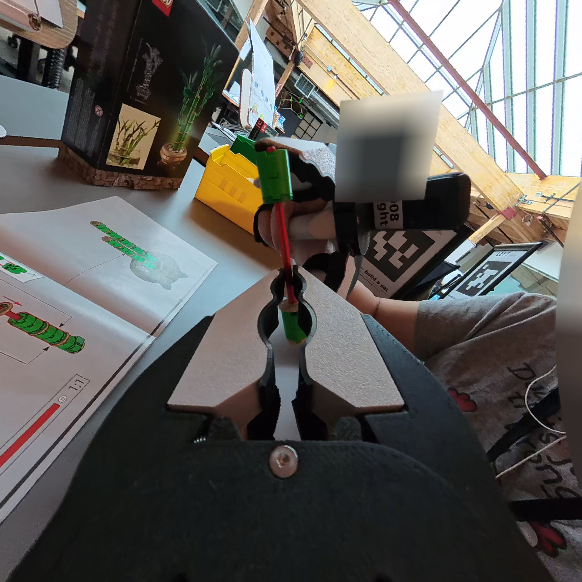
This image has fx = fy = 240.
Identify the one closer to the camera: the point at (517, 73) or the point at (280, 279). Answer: The point at (280, 279)
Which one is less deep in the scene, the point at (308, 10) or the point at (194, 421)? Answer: The point at (194, 421)
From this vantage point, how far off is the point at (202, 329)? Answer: Roughly 3.5 inches
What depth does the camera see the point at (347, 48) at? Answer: Roughly 188.0 inches
